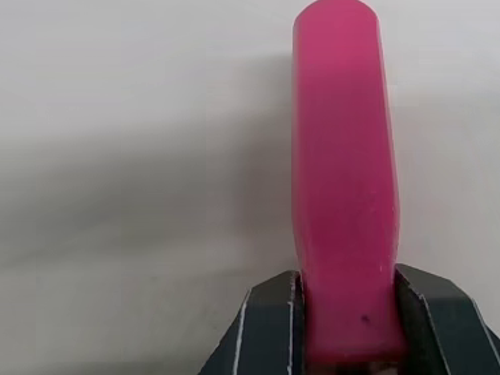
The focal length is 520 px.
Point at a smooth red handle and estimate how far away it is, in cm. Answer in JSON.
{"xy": [346, 188], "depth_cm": 9.3}
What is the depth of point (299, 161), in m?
0.097
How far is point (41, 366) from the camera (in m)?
0.101
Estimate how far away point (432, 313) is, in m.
0.074
